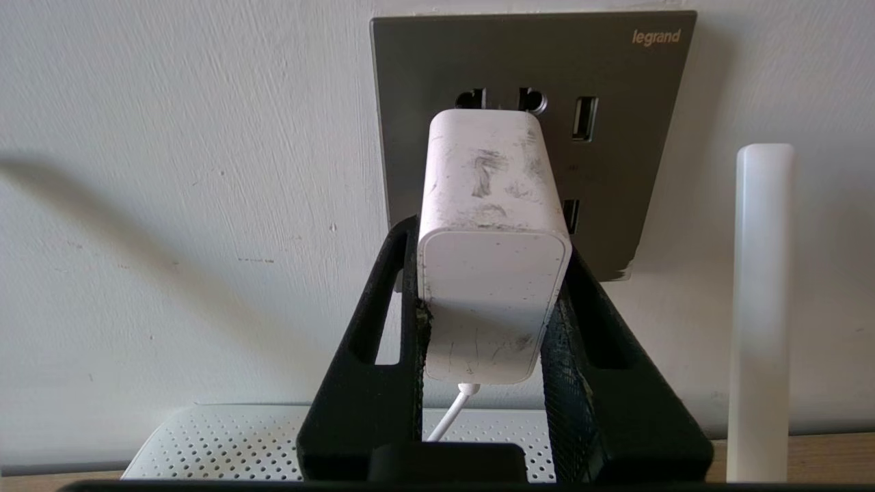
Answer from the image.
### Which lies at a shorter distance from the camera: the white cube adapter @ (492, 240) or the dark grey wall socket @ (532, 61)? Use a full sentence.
Comparing the white cube adapter @ (492, 240) with the dark grey wall socket @ (532, 61), the nearer to the camera is the white cube adapter.

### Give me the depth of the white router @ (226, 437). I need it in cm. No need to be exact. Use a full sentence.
The depth of the white router @ (226, 437) is 19cm.

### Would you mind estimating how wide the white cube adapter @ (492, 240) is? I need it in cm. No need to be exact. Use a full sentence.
Width-wise, the white cube adapter @ (492, 240) comes in at 3cm.

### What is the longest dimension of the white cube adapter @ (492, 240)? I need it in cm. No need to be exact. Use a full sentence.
At full length, the white cube adapter @ (492, 240) measures close to 7cm.

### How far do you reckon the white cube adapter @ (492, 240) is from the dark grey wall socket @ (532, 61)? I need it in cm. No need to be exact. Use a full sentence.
The straight-line distance between the white cube adapter @ (492, 240) and the dark grey wall socket @ (532, 61) is 6cm.

